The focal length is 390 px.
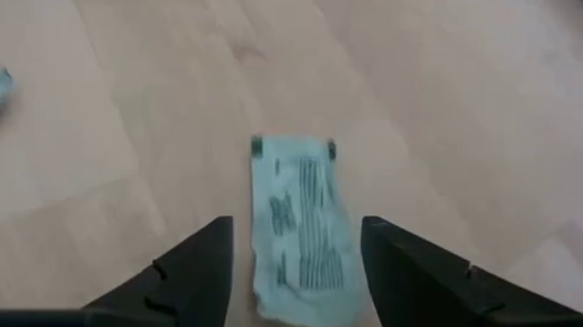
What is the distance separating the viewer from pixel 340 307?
11.5cm

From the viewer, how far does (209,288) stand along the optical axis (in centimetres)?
7.6

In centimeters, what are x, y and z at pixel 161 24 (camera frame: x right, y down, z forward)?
(-4.9, -5.2, 14.1)

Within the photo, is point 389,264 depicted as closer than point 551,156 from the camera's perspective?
Yes

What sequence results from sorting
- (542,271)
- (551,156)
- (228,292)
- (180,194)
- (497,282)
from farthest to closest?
(551,156), (542,271), (180,194), (228,292), (497,282)

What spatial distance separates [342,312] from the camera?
0.115m

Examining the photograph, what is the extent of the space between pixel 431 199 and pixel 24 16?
0.515 ft

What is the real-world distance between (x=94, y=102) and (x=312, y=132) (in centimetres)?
7.5

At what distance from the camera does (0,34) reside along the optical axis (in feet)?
0.396

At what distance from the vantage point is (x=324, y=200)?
0.419 feet

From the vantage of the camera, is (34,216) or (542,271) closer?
(34,216)

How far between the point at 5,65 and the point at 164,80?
5.1cm

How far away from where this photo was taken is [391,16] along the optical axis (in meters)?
0.179

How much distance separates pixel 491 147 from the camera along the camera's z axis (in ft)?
0.534

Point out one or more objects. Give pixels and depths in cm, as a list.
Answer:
- pale green flat paper packet (306,232): 12.1 cm

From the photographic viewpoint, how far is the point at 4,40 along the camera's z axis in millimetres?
120

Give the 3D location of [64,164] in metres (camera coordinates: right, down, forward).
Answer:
(-0.068, 0.000, 0.110)

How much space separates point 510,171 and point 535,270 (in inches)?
1.50
